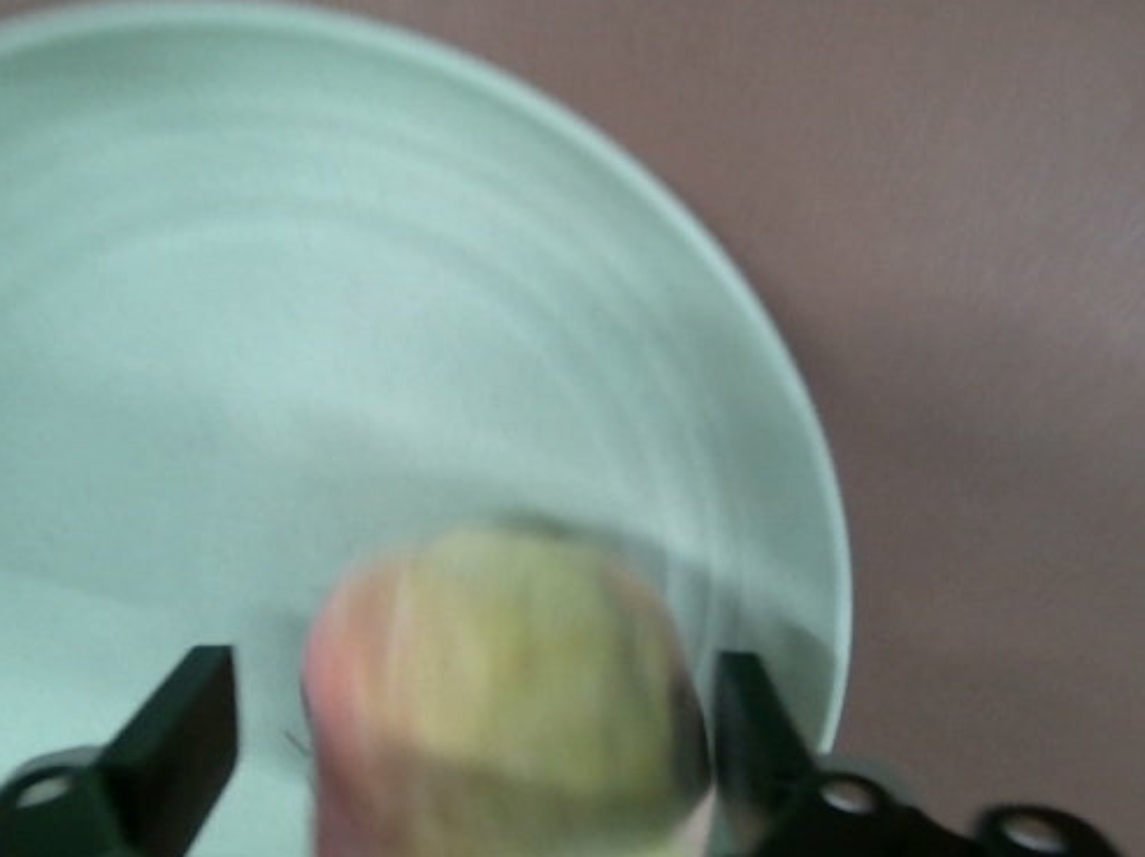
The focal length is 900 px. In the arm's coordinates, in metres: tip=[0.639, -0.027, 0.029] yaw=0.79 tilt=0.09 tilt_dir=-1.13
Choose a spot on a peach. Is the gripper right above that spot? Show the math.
Peach: pixel (502, 721)
Where the gripper would land: (483, 679)
Offset right in the picture ≈ 0.006 m
Offset up in the picture ≈ 0.011 m (measured parallel to the ground, though from here the point appears below the landing spot)
Picture right, in the arm's axes = (cos(yaw), sin(yaw)) = (cos(0.79), sin(0.79)) = (0.704, 0.710)
Picture up, in the arm's axes = (-sin(yaw), cos(yaw)) = (-0.710, 0.704)
Move = offset right × picture right + offset up × picture up = 0.006 × (0.704, 0.710) + 0.011 × (-0.710, 0.704) = (-0.004, 0.012) m
New position = tip + move = (0.639, -0.027) + (-0.004, 0.012) = (0.635, -0.015) m
Length of the move = √((-0.004)² + 0.012²) = 0.013 m
Lined up (within 0.02 m)? 0.013 < 0.02, so yes
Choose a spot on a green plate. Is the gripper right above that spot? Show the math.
Green plate: pixel (258, 326)
Where the gripper would land: (483, 679)
Offset right in the picture ≈ -0.044 m
Offset up in the picture ≈ 0.062 m
Picture right, in the arm's axes = (cos(yaw), sin(yaw)) = (cos(0.79), sin(0.79)) = (0.704, 0.710)
Picture up, in the arm's axes = (-sin(yaw), cos(yaw)) = (-0.710, 0.704)
Move = offset right × picture right + offset up × picture up = -0.044 × (0.704, 0.710) + 0.062 × (-0.710, 0.704) = (-0.075, 0.012) m
New position = tip + move = (0.639, -0.027) + (-0.075, 0.012) = (0.564, -0.015) m
Length of the move = √((-0.075)² + 0.012²) = 0.076 m
Lined up (within 0.02 m)? 0.076 ≥ 0.02, so no
